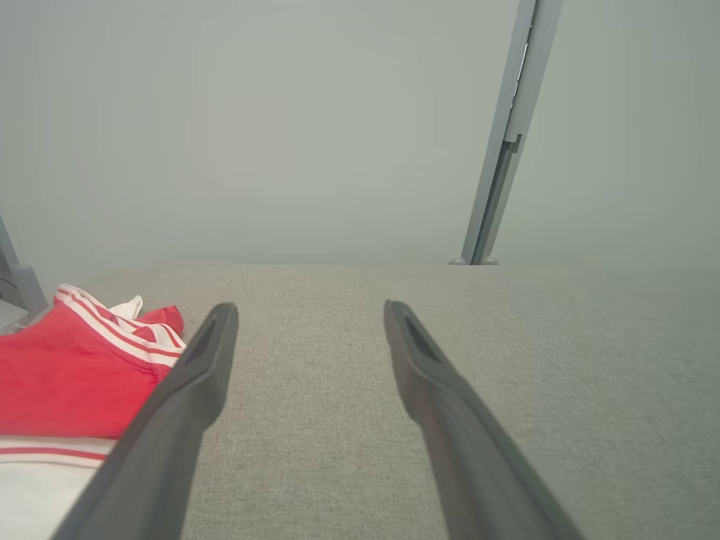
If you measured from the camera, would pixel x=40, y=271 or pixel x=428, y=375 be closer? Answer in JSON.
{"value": "pixel x=428, y=375"}
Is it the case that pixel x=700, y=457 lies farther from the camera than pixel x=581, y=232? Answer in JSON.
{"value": false}
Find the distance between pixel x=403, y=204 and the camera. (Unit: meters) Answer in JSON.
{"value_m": 0.784}
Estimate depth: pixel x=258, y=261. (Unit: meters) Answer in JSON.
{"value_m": 0.796}
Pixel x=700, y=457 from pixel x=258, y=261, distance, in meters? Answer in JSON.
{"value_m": 0.719}
